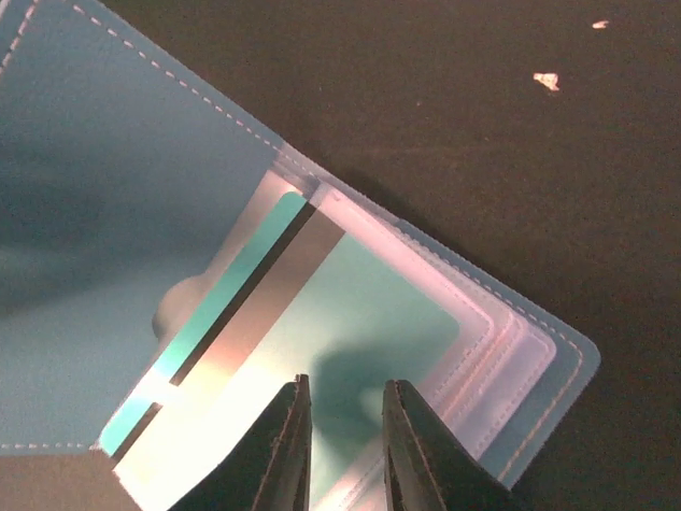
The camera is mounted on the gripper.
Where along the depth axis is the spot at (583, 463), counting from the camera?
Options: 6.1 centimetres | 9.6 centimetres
9.6 centimetres
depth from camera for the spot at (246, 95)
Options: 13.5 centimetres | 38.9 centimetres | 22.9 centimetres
13.5 centimetres
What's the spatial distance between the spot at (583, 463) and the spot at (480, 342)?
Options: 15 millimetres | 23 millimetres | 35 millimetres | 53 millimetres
35 millimetres
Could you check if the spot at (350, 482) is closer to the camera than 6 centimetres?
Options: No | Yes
No
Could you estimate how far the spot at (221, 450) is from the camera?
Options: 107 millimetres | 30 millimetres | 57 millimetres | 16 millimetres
107 millimetres
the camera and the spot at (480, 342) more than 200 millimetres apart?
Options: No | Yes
No
